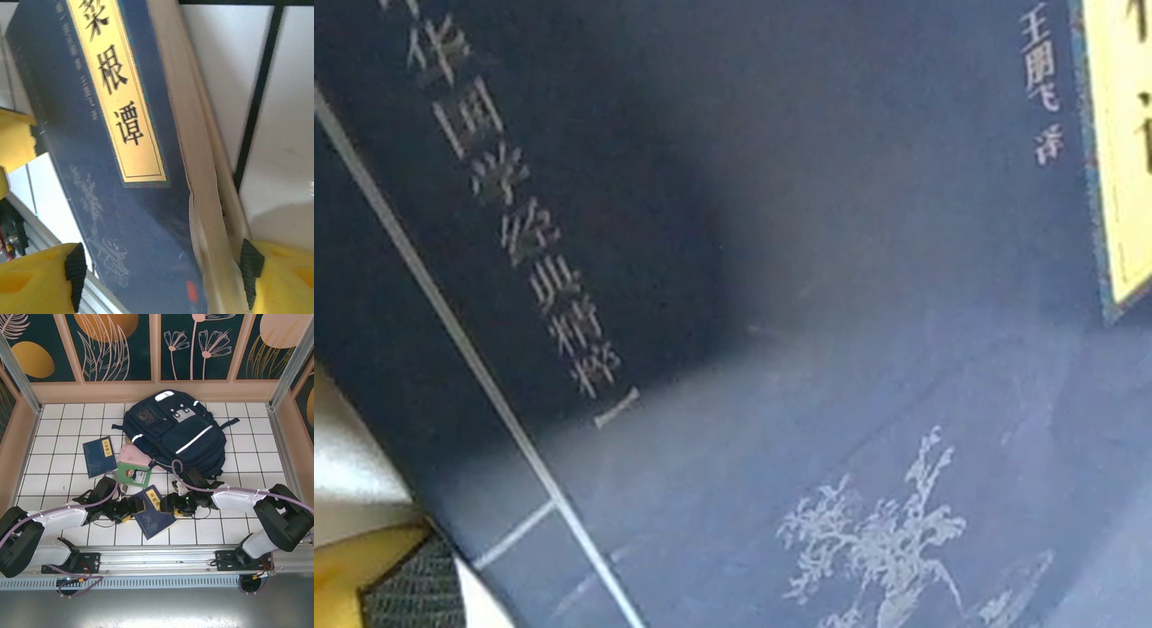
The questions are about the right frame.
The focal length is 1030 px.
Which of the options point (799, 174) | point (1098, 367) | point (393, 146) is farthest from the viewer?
point (1098, 367)

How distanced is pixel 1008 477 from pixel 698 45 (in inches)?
3.31

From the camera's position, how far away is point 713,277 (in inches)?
3.77

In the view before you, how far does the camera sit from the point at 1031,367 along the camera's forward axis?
134mm

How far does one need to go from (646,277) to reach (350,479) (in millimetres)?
29

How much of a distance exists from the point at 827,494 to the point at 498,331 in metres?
0.049

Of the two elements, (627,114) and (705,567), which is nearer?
(627,114)

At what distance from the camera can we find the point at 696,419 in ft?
0.333

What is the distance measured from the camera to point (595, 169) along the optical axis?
83 millimetres

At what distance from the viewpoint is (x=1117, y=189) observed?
5.09 inches

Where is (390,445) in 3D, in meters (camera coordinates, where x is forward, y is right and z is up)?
(0.084, -0.027, -0.010)

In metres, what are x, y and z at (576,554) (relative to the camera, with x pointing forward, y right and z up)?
(0.100, -0.015, -0.022)

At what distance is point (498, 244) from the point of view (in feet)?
0.267

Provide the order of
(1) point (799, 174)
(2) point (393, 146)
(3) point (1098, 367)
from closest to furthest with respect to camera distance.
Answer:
(2) point (393, 146) → (1) point (799, 174) → (3) point (1098, 367)

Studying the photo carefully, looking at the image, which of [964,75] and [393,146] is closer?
[393,146]

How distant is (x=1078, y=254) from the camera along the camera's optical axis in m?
0.130

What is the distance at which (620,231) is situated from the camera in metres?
0.087

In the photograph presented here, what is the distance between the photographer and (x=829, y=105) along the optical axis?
0.095 meters

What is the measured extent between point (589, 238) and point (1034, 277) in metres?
0.064

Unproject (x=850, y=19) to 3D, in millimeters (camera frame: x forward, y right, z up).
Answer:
(92, 11, 27)

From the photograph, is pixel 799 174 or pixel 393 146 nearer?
pixel 393 146
